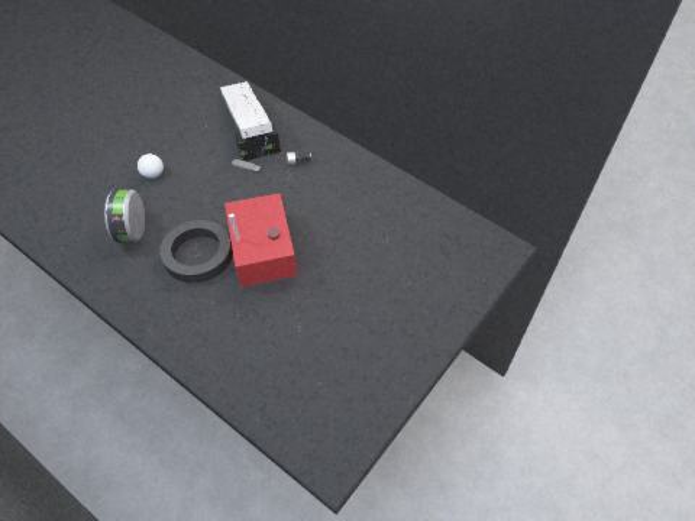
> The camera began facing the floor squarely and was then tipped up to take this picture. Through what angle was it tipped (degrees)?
35
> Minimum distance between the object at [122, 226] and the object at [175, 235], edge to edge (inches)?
1.6
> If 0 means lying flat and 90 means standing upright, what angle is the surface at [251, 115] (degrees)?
16
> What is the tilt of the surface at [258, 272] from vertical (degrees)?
0
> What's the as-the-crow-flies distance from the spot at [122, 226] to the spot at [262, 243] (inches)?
8.6
